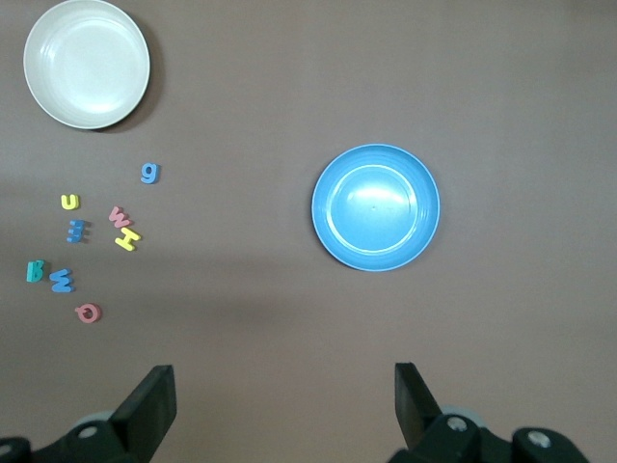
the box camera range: No box in view
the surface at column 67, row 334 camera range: 63 centimetres
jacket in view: No
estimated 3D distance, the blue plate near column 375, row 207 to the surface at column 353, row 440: 39 centimetres
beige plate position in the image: column 87, row 64
